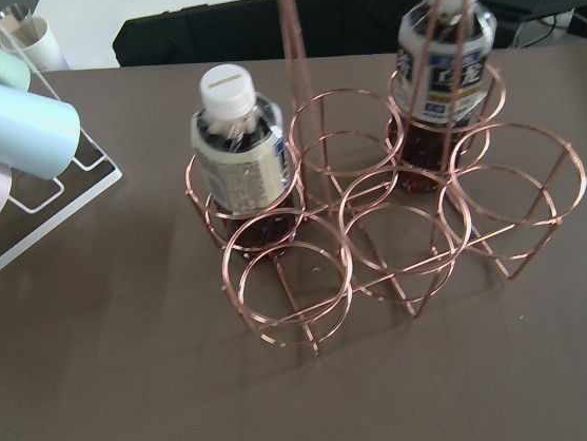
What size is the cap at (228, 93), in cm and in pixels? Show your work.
Actual size ≈ 4.0 cm
Edge pixels: (220, 65), (235, 118)
Size in the image = √((235 − 220)² + (118 − 65)²) = 55 px
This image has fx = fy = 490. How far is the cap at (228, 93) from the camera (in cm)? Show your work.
Distance from the camera = focal length × actual size ÷ size in the image = 490 × 4.0 ÷ 55 = 35.6 cm
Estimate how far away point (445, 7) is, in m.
0.339
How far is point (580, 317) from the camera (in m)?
0.408
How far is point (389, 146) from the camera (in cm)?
49.7
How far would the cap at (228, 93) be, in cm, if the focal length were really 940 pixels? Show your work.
Distance from the camera = focal length × actual size ÷ size in the image = 940 × 4.0 ÷ 55 = 68.4 cm
